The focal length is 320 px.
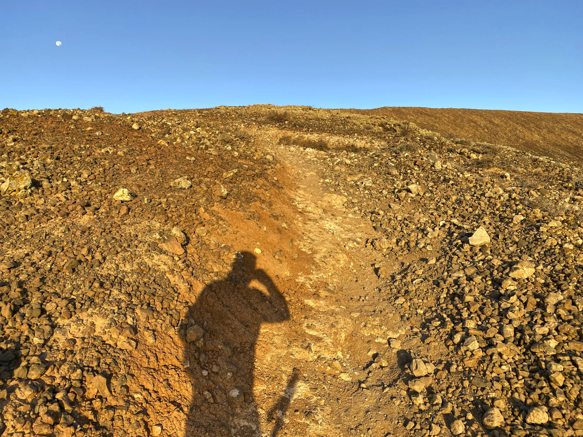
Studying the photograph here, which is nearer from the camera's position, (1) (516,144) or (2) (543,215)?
(2) (543,215)

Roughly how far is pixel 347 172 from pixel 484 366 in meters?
6.53

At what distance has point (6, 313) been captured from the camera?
298cm

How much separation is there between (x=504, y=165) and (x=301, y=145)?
6115mm

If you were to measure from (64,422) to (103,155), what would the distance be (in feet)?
16.4

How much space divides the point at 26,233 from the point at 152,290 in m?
1.79

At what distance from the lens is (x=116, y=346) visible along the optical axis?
124 inches

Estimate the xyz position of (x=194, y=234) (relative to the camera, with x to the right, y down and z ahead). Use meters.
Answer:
(-1.55, 0.25, 5.07)

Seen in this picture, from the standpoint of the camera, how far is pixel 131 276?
3.91 metres

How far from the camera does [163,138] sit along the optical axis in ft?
25.5

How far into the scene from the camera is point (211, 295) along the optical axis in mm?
4309

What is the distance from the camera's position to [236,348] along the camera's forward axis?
12.9 ft

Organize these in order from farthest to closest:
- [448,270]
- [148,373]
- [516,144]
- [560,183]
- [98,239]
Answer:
[516,144], [560,183], [448,270], [98,239], [148,373]

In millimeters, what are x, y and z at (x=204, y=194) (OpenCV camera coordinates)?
(-1624, -439, 5918)

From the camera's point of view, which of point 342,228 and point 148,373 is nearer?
point 148,373

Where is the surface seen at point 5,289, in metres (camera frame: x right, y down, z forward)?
(-2.88, 0.71, 3.18)

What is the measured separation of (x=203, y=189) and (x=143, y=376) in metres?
3.62

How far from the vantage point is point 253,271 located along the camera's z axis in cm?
509

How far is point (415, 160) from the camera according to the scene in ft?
30.8

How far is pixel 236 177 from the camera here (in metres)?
6.94

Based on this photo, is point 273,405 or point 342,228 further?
point 342,228

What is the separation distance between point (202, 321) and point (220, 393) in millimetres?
863

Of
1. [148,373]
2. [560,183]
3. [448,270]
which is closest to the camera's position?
[148,373]
